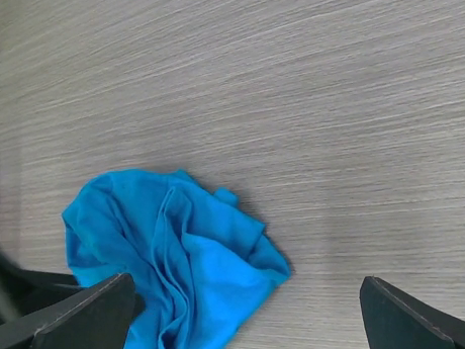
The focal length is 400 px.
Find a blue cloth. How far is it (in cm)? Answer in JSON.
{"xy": [202, 261], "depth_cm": 32.5}
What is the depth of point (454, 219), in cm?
27.7
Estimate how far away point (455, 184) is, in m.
0.277
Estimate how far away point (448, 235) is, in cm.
27.8
